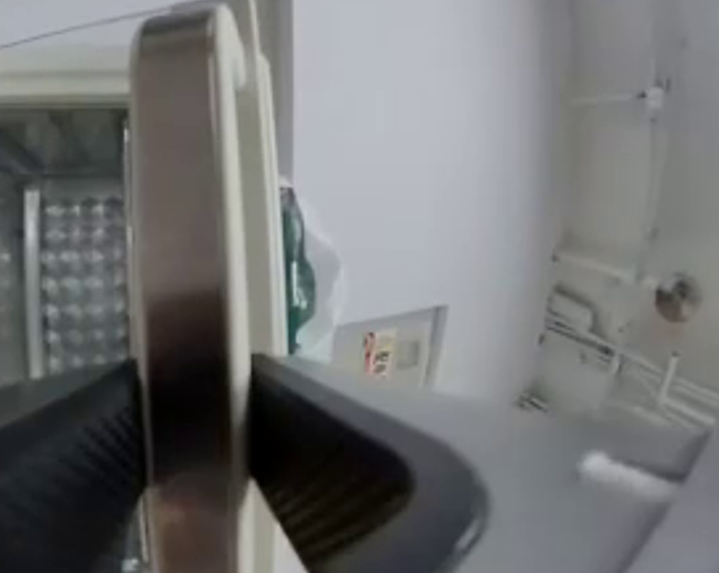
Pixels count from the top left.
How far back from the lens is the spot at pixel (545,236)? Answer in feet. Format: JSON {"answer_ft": 7.0}
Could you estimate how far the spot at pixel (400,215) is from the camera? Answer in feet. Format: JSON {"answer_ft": 5.0}
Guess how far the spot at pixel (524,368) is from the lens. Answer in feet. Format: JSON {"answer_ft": 8.0}
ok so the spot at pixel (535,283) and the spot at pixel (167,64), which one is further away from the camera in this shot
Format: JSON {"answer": "spot at pixel (535,283)"}
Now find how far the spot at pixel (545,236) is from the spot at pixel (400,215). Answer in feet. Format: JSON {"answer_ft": 3.2}
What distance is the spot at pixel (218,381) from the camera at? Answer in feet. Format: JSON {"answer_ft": 0.3}
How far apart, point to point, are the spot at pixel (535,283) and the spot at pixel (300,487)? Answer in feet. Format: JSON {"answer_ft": 7.5}
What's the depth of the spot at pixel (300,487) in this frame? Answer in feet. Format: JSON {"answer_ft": 0.3}
